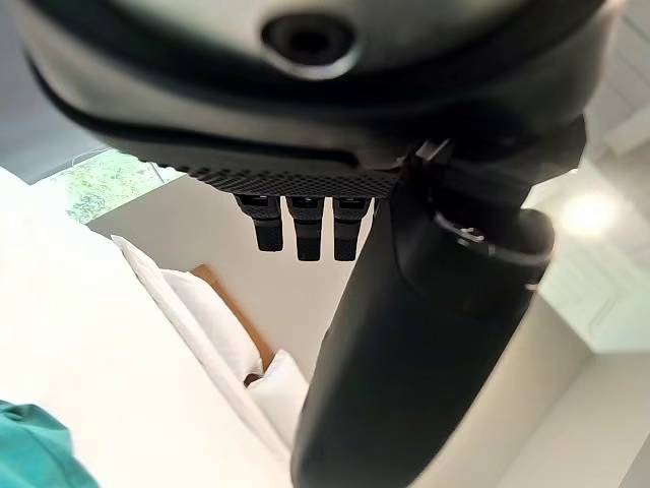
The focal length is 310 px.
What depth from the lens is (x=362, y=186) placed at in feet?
0.259

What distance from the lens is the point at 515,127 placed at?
0.167 ft

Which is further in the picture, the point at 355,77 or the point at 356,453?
the point at 356,453

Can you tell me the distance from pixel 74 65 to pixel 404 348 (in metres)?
0.071

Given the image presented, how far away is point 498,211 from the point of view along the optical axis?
58mm

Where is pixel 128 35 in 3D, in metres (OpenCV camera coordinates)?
(-0.029, -0.030, 0.041)

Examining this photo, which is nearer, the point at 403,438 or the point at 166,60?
the point at 166,60

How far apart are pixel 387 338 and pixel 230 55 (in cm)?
5.4

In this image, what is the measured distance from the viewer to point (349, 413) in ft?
0.236

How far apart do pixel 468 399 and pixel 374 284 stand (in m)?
0.030

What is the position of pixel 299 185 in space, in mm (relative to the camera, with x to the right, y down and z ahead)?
(-11, -19, 82)

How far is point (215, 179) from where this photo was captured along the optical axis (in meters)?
0.077

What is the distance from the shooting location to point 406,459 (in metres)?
0.074

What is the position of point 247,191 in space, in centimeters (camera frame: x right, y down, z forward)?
(-2.7, -1.9, 9.0)

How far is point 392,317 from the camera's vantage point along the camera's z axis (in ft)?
0.195

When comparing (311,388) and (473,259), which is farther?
(311,388)

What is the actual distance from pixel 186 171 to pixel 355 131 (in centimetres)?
4.2

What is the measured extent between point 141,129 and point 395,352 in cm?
6.3

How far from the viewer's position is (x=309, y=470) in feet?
0.279

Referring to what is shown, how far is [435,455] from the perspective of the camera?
73mm

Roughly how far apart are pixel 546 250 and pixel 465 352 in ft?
0.078
